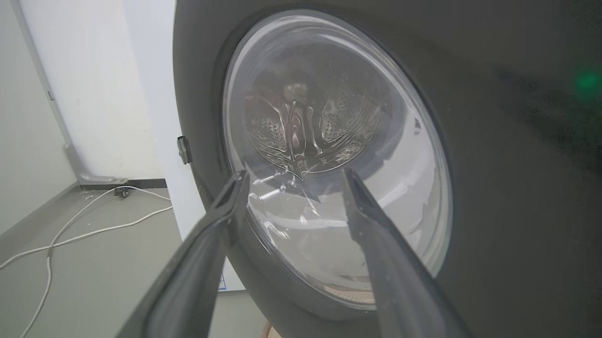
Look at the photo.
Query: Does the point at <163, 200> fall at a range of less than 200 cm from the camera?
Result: yep
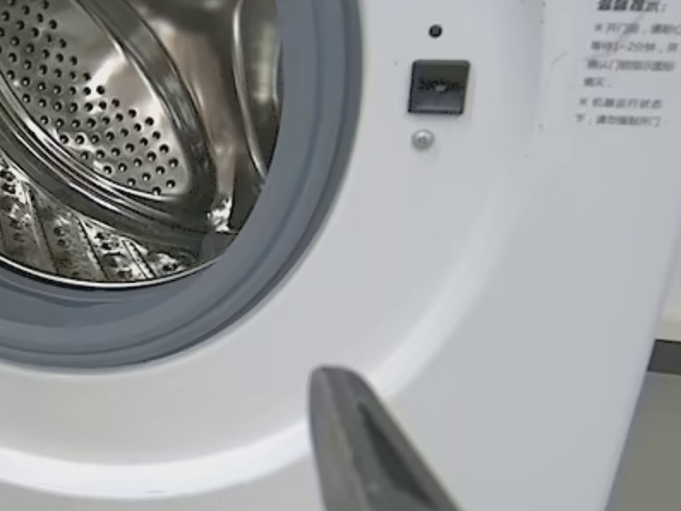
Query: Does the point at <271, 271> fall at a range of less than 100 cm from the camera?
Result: yep
